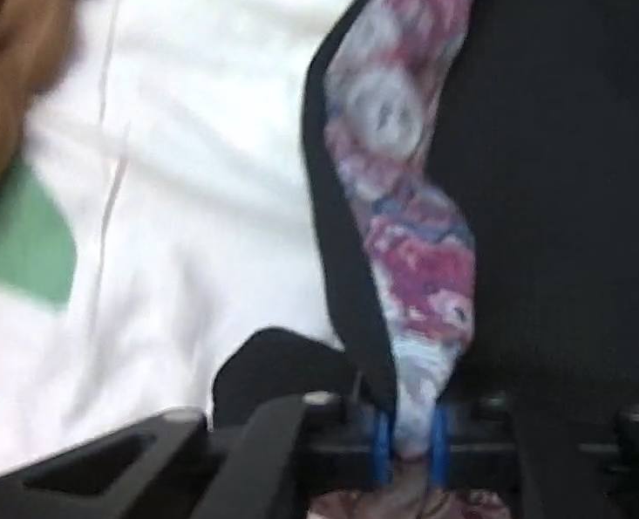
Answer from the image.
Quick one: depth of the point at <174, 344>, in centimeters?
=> I'd estimate 22.0 cm.
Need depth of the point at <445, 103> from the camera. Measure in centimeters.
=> The depth is 26.9 cm.
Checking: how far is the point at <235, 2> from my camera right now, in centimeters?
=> Roughly 26.8 cm from the viewpoint.
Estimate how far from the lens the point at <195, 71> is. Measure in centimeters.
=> Somewhere near 25.9 cm.
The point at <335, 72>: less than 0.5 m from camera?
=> Yep
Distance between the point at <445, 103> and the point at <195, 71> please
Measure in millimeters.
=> ~108 mm
